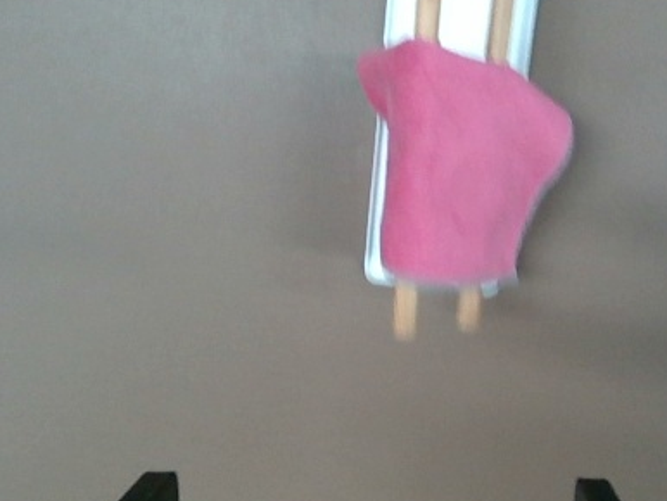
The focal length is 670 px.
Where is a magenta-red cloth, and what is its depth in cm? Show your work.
Location: (477, 142)
Endpoints: (459, 55), (487, 280)
Size in pixels = √((487 - 459)² + (280 - 55)²) = 227 px
True size ≈ 13.9 cm
Distance from the camera = focal length · true size / size in pixels = 670 · 13.9 / 227 = 41.0 cm
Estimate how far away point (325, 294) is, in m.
0.542
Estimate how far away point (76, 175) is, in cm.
53.1
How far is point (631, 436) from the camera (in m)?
0.554
